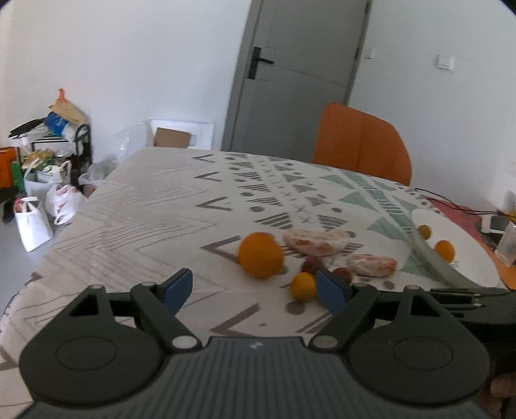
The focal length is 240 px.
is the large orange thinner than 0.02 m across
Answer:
no
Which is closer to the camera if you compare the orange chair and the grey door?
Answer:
the orange chair
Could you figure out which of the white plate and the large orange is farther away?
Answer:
the white plate
